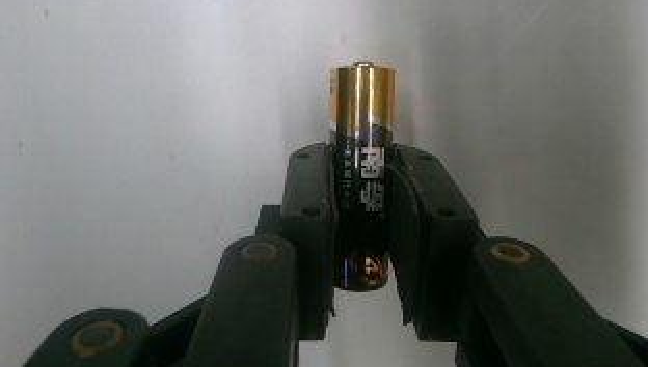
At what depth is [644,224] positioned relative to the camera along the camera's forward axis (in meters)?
0.13

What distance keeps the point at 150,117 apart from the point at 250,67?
0.104 feet

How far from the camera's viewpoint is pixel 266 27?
0.402 ft

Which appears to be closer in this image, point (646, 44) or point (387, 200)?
point (387, 200)

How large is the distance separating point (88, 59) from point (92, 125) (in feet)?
0.06

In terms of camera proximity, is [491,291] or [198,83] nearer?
[491,291]

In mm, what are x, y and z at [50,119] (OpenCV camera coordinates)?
(-77, -18, 126)

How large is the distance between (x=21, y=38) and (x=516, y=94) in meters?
0.14

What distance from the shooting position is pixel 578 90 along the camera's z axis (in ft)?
0.42

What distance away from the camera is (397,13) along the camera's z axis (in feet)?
0.40

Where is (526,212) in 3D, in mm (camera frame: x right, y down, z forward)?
(60, 9, 133)

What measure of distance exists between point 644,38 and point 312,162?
103 millimetres

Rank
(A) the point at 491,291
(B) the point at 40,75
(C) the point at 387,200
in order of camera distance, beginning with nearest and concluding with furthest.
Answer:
(A) the point at 491,291, (C) the point at 387,200, (B) the point at 40,75

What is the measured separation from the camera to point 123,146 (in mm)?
128

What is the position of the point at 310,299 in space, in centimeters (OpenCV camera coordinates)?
(-0.2, 2.0, 7.7)

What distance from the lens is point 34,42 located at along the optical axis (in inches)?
4.82

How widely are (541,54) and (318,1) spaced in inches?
2.51

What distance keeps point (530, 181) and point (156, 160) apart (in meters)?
0.11

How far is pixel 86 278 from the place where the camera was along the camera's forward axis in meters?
0.14

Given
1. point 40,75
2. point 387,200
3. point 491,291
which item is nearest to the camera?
point 491,291

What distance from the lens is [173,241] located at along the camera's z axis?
0.13 m

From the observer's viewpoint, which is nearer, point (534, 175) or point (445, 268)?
point (445, 268)

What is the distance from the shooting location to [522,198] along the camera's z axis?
0.13 metres
